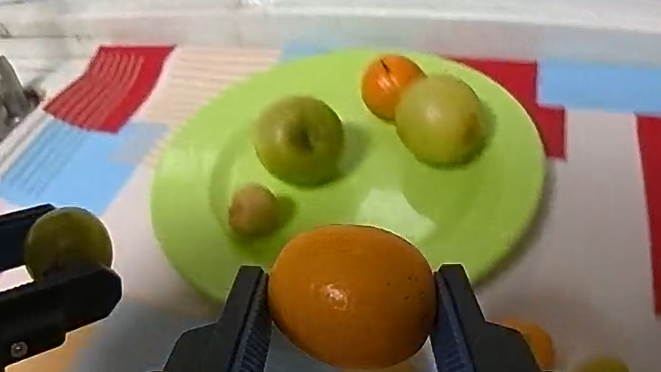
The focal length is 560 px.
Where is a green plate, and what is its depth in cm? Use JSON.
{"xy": [470, 216], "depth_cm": 27.1}
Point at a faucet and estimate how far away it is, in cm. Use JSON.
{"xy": [4, 91], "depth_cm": 44.4}
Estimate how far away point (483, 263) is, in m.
0.239
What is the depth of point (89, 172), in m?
0.360
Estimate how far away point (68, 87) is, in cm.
43.3
